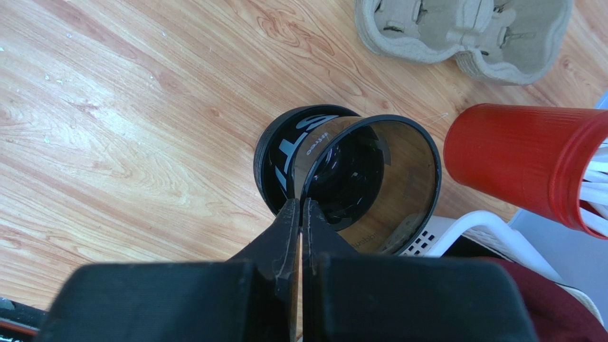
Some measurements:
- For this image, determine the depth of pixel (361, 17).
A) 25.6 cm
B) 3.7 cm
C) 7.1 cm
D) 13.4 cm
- A)
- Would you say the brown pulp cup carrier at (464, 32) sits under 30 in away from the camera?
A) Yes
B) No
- A)
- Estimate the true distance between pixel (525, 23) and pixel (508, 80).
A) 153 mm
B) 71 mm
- B)
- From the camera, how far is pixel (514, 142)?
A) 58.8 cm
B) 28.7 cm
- B)
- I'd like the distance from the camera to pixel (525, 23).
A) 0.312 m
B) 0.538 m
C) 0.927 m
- A)
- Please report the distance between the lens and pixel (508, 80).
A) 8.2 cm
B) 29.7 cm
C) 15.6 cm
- B)
